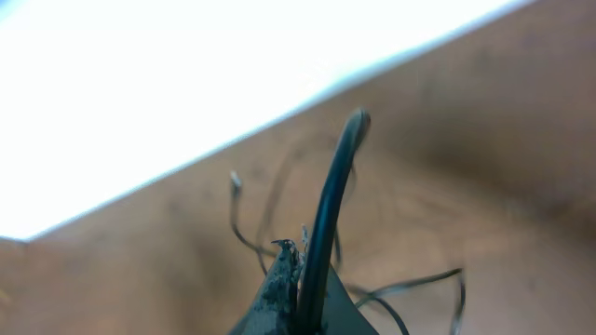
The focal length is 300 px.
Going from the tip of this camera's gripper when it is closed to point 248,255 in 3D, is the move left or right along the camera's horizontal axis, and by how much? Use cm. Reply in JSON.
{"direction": "left", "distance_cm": 7.9}

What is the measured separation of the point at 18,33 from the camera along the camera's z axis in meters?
0.378

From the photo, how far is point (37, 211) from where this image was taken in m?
0.702

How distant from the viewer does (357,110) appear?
539 millimetres

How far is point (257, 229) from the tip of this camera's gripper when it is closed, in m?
0.441

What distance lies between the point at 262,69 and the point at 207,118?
0.147m

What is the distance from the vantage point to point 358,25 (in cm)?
46.3

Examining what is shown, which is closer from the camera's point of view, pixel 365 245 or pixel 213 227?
pixel 365 245

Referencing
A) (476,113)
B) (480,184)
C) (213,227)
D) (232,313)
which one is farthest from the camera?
(213,227)

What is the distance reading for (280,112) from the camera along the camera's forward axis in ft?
1.929

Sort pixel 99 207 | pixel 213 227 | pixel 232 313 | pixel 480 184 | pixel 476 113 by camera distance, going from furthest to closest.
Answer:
1. pixel 99 207
2. pixel 213 227
3. pixel 232 313
4. pixel 476 113
5. pixel 480 184

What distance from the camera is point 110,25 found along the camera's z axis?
391mm

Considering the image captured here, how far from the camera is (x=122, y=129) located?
546mm

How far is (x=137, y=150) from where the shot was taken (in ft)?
1.962

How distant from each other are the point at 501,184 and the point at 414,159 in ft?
0.379

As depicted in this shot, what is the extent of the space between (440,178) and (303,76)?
276 mm

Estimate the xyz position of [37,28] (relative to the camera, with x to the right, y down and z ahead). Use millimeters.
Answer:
(-325, -174, 378)

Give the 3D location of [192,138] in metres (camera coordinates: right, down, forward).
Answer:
(-0.204, -0.055, 0.600)

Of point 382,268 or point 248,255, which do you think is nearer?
point 382,268

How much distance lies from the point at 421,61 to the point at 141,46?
44.9cm

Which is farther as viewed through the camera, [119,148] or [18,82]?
[119,148]

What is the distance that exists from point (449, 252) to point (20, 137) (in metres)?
0.702

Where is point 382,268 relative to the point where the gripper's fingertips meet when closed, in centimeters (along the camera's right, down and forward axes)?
(12.0, 10.7, 32.1)

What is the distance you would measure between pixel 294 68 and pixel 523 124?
34.7cm

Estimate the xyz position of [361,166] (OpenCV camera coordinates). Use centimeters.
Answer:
(10.8, 0.0, 49.1)

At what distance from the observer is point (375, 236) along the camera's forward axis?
1.434 feet

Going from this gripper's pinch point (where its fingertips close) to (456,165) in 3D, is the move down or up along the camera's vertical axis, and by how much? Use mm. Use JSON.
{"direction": "up", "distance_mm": 36}
